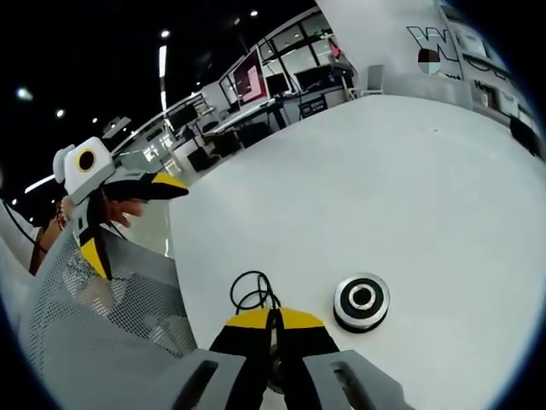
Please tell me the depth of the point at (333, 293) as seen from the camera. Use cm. 13.7
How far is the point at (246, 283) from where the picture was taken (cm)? 17.6
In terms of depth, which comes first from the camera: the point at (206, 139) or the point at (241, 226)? point at (241, 226)
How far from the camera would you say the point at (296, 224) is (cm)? 21.4
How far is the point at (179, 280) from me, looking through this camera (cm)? 21.4
